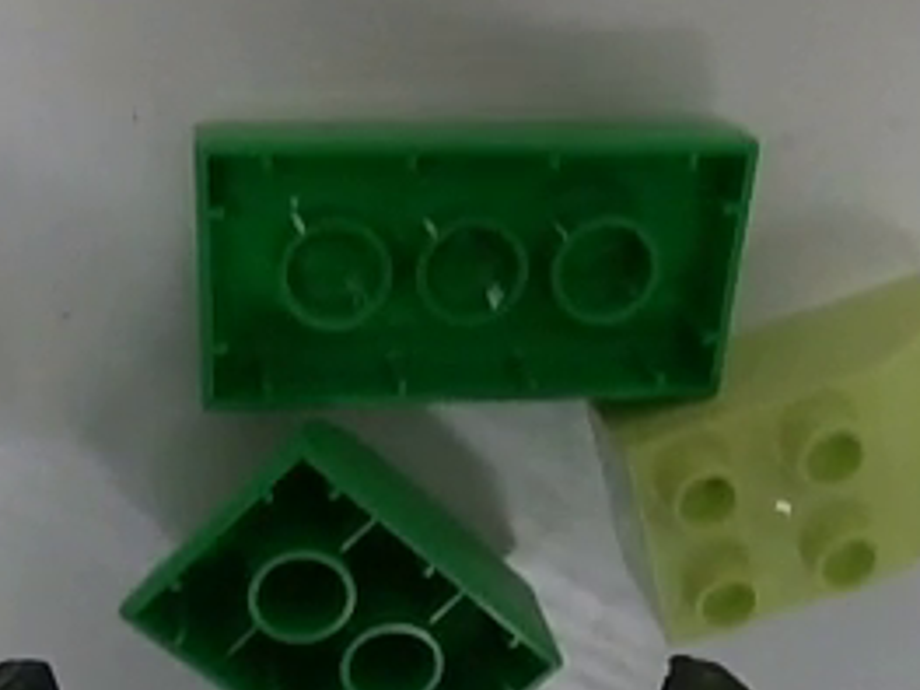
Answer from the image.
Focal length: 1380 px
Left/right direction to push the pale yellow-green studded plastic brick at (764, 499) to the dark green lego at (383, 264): left.
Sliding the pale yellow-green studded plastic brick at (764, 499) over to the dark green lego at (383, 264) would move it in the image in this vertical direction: up.
